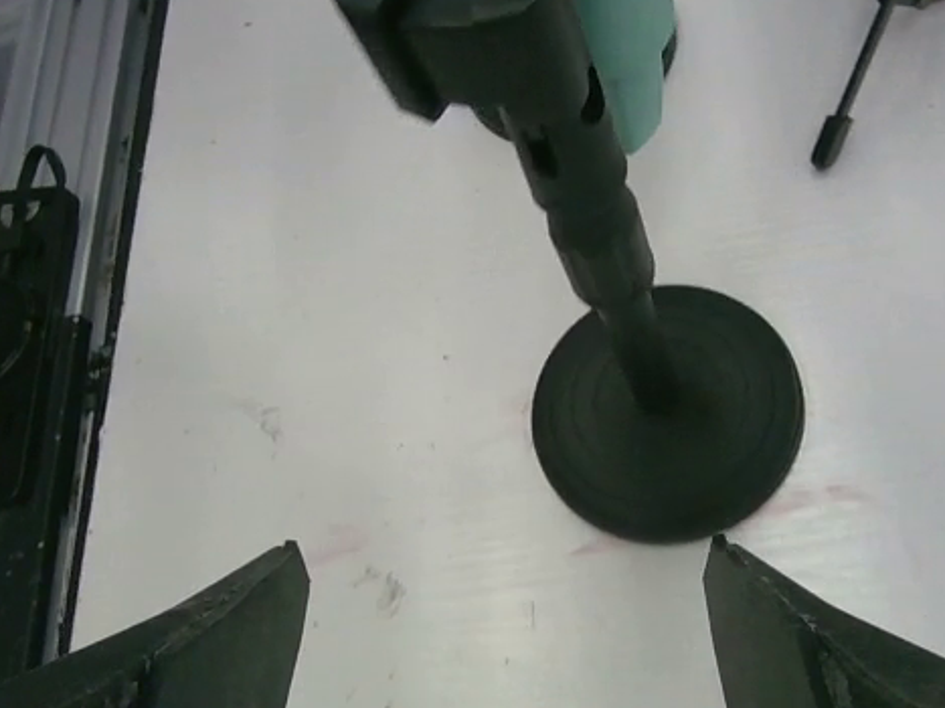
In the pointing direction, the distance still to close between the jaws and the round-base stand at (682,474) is 112 mm.
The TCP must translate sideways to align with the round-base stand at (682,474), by 63 mm to the right.
